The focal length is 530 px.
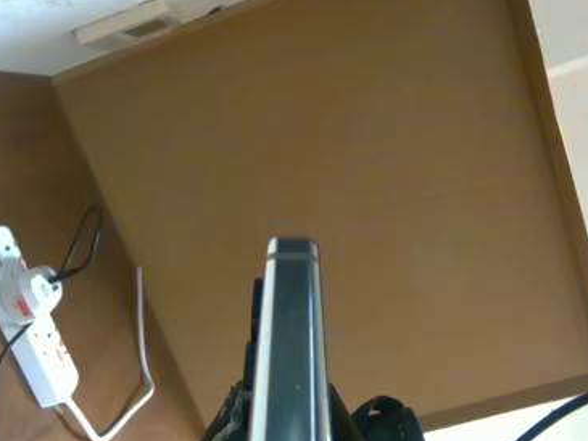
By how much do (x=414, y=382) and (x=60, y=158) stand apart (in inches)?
28.85

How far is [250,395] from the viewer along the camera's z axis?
77 mm

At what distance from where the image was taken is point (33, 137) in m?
0.76

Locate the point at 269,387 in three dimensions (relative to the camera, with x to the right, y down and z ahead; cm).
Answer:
(-0.3, 2.3, 7.3)

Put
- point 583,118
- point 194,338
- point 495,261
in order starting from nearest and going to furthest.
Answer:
point 495,261 < point 194,338 < point 583,118

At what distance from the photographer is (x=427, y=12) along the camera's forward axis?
2.805ft

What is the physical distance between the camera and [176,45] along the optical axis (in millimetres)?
879

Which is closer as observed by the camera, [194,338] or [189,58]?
[189,58]

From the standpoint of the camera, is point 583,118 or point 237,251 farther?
point 583,118

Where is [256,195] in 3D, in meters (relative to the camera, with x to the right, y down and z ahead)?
(-0.065, -0.044, 0.922)

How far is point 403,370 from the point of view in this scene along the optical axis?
3.192 feet

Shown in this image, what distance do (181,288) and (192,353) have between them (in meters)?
0.13

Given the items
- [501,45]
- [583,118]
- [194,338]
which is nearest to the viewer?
[501,45]

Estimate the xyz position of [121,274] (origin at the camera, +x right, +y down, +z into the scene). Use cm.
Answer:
(-29.7, 9.3, 90.0)

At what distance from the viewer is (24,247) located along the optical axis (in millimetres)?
649

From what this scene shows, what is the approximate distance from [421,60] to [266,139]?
11.41 inches

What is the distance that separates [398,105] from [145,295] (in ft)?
1.86

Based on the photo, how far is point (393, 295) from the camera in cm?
94.6

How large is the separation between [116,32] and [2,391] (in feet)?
1.49

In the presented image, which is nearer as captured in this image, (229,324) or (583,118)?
(229,324)

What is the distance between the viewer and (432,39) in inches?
33.99

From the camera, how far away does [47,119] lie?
0.83 meters

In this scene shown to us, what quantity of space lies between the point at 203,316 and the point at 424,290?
40.8 cm
